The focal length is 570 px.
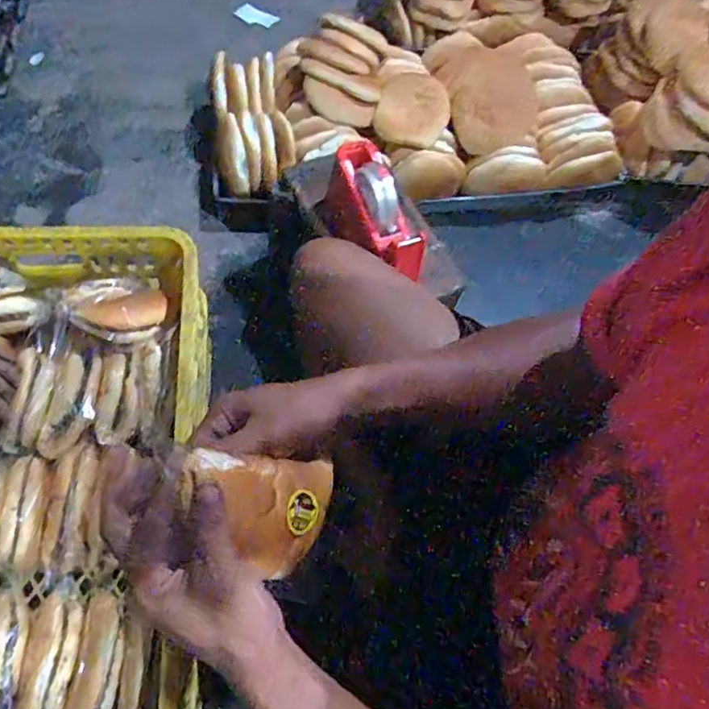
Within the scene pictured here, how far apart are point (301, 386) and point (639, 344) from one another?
0.243 metres

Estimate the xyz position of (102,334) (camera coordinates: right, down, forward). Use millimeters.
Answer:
(-321, -25, 701)

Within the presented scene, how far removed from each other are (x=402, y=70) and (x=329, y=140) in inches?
9.69

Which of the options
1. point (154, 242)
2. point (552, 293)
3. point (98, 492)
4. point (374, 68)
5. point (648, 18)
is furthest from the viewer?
point (648, 18)

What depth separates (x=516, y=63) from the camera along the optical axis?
1284 millimetres

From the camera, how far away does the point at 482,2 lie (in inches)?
51.01

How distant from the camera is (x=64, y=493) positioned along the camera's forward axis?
2.118 ft

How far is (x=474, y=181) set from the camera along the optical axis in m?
1.174

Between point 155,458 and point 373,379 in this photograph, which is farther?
point 155,458

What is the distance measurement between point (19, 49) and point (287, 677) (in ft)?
4.705

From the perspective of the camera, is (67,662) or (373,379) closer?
(373,379)

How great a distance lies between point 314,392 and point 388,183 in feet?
1.358

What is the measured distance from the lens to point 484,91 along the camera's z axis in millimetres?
1201

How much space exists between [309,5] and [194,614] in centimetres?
173.0

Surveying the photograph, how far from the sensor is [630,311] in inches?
16.56

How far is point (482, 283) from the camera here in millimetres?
989

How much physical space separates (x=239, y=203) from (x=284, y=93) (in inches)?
8.96

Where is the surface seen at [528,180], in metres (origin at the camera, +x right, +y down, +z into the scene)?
(0.344, -0.349, 1.176)

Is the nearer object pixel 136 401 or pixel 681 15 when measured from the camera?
pixel 136 401

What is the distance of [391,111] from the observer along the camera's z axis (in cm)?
109.2

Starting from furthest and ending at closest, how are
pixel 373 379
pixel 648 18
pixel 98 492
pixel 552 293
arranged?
1. pixel 648 18
2. pixel 552 293
3. pixel 98 492
4. pixel 373 379

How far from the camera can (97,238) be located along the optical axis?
736mm

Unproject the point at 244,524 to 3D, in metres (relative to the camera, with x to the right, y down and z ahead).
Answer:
(-0.068, 0.104, 0.345)
